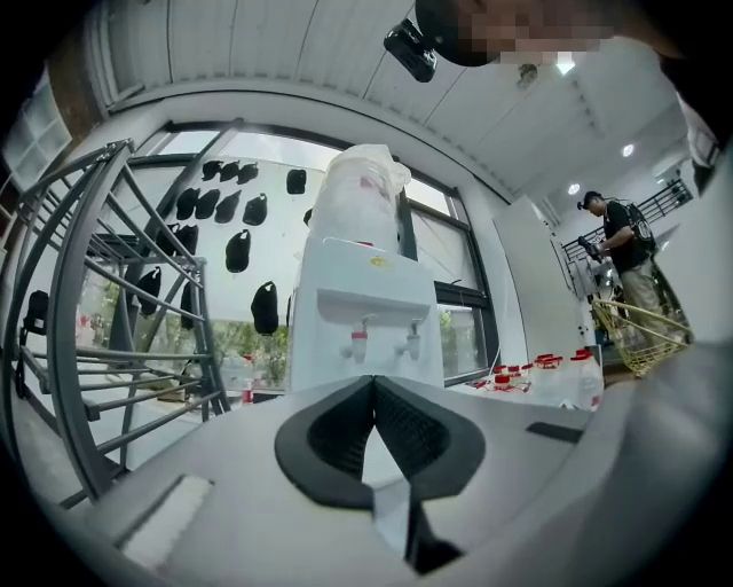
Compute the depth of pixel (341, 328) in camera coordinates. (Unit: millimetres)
about 294 millimetres
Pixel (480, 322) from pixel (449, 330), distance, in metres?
about 0.440 metres
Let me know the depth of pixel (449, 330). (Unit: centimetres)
about 126.5 centimetres
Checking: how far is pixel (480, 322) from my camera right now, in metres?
about 1.435 metres
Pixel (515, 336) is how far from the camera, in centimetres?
about 113.2 centimetres
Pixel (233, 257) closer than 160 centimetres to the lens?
yes
